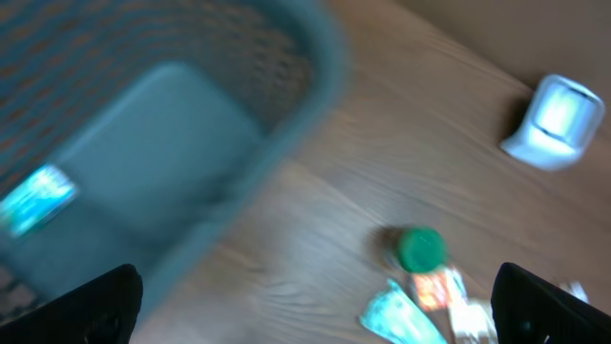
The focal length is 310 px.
**Which one is closer to the lens, point [294, 290] or point [353, 67], in this image?**
point [294, 290]

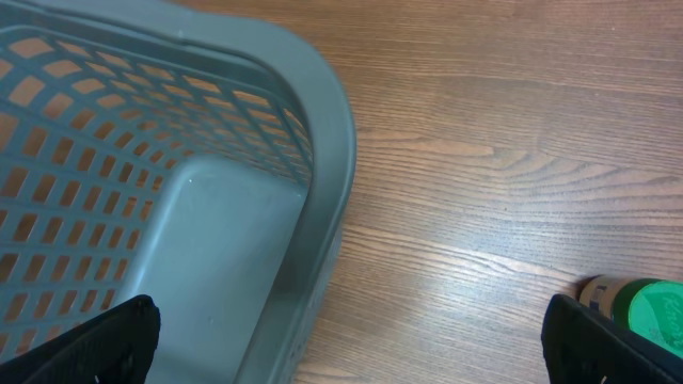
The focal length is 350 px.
**Which one is closer to the lens, point [567, 252] or point [604, 292], in this image?**
point [604, 292]

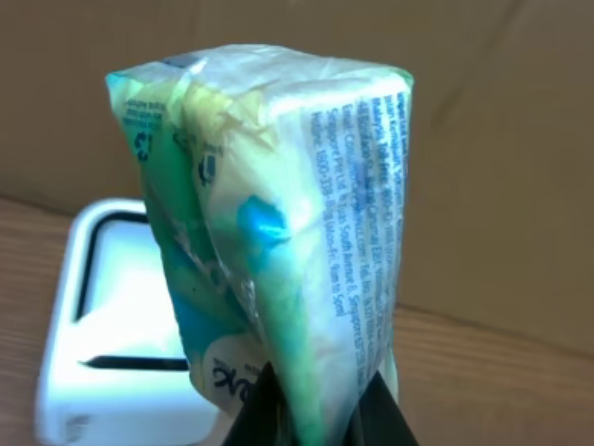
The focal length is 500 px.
**Which one is closer to the lens, point [60, 407] or point [66, 104], in this image?**
point [60, 407]

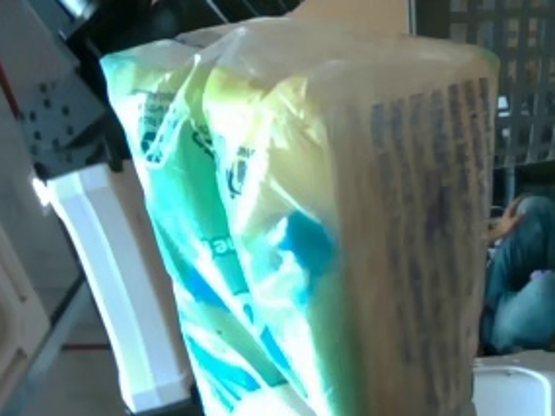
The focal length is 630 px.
**Which one is closer to the lens, point [20, 220] or point [57, 12], in this image?**
point [57, 12]

